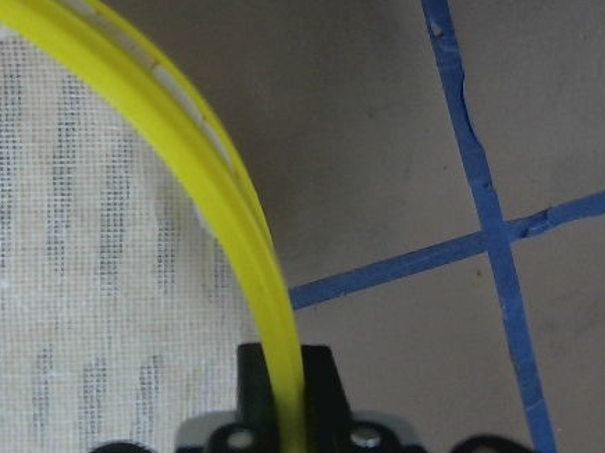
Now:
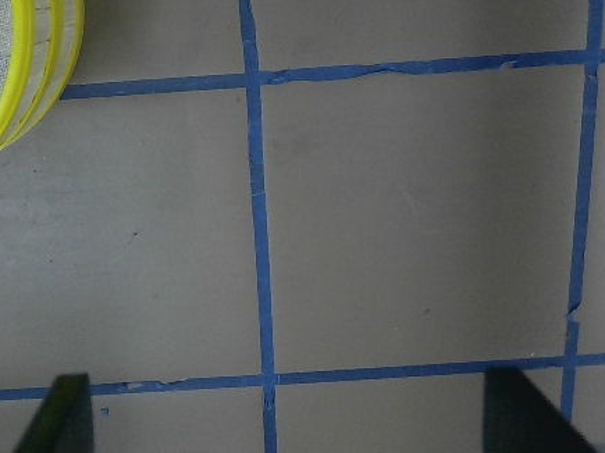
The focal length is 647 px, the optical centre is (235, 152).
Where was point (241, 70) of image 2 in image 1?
[476, 227]
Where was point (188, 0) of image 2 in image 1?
[372, 141]
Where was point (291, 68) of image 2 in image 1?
[555, 205]
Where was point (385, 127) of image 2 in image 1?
out of view
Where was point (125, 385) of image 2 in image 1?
out of view
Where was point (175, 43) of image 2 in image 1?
[365, 212]
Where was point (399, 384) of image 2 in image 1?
out of view
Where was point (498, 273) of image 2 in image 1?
out of view
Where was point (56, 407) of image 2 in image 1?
on the gripper
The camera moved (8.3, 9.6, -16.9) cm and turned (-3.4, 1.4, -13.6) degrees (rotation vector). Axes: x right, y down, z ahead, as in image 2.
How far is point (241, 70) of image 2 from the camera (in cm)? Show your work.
Match in image 1: (476, 227)
Lens distortion: small
Without the rotation = (476, 227) rotated by (3.4, -1.4, 13.6) degrees = (437, 240)
Parallax in x = 437 - 241 = 196 px
Pixels from centre = 437 - 235 = 202 px
Depth = (focal length * move right - pixels from centre * move ahead) / parallax = (647 * 8.3 - 202 * (-16.9)) / 196 = (5370.1 - (-3413.8)) / 196 = 8783.9 / 196 = 44.8 cm
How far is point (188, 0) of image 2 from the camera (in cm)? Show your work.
Match in image 1: (372, 141)
Lens distortion: small
Without the rotation = (372, 141) rotated by (3.4, -1.4, 13.6) degrees = (359, 134)
Parallax in x = 359 - 188 = 171 px
Pixels from centre = 359 - 235 = 124 px
Depth = (focal length * move right - pixels from centre * move ahead) / parallax = (647 * 8.3 - 124 * (-16.9)) / 171 = (5370.1 - (-2095.6)) / 171 = 7465.7 / 171 = 43.7 cm
